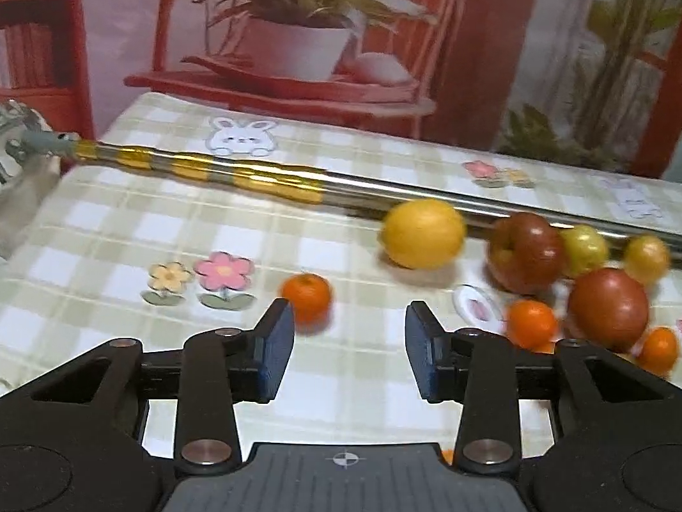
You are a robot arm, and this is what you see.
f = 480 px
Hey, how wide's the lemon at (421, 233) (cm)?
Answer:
6.3 centimetres
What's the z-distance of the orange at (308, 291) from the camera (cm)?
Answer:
29.8 centimetres
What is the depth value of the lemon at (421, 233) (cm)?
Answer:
33.6 centimetres
